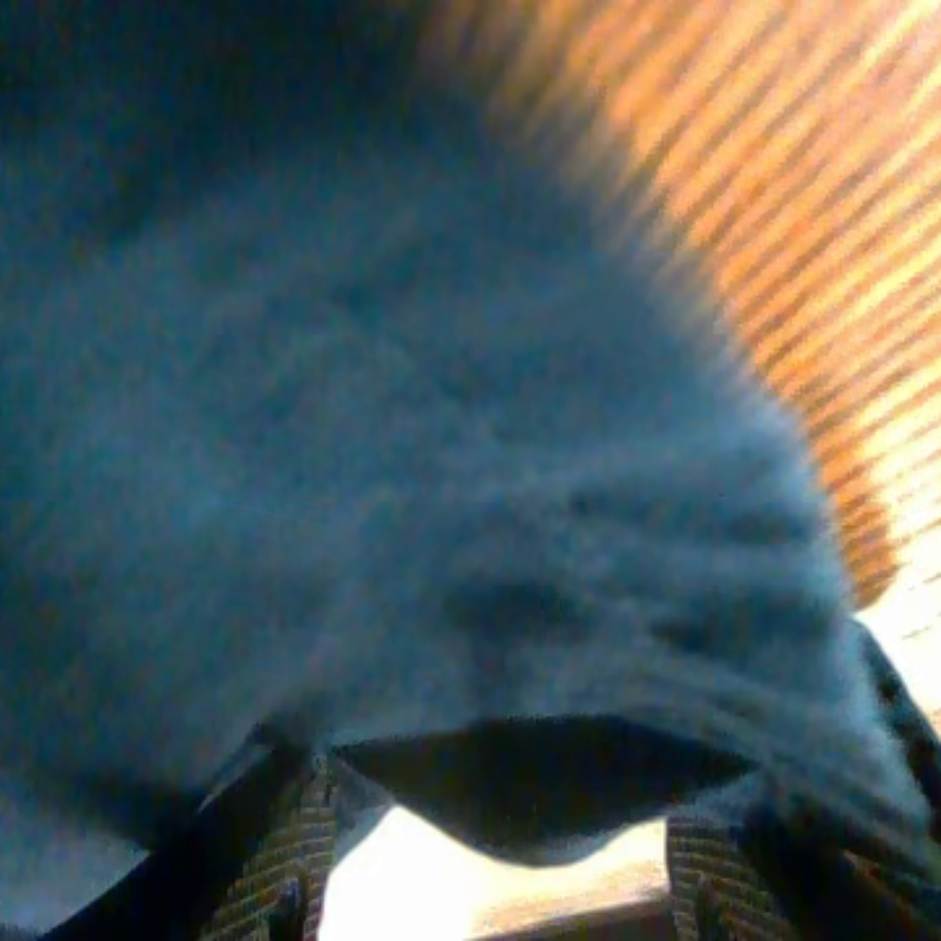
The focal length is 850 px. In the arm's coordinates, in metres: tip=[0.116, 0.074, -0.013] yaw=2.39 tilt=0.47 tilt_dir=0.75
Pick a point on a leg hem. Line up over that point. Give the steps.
Leg hem: pixel (610, 746)
Where the gripper would land: (495, 771)
Gap right in the image ≈ 0.012 m
Gap up in the image ≈ 0.007 m
Image right, in the arm's axes = (cos(yaw), sin(yaw)) = (cos(2.39), sin(2.39)) = (-0.731, 0.683)
Image up, in the arm's axes = (-sin(yaw), cos(yaw)) = (-0.683, -0.731)
Move = gap right × image right + gap up × image up = 0.012 × (-0.731, 0.683) + 0.007 × (-0.683, -0.731) = (-0.014, 0.003) m
Target = tip + move = (0.116, 0.074) + (-0.014, 0.003) = (0.102, 0.077) m
Length of the move = √((-0.014)² + 0.003²) = 0.014 m
Lined up already (within 0.02 m)? 0.014 < 0.02, so yes
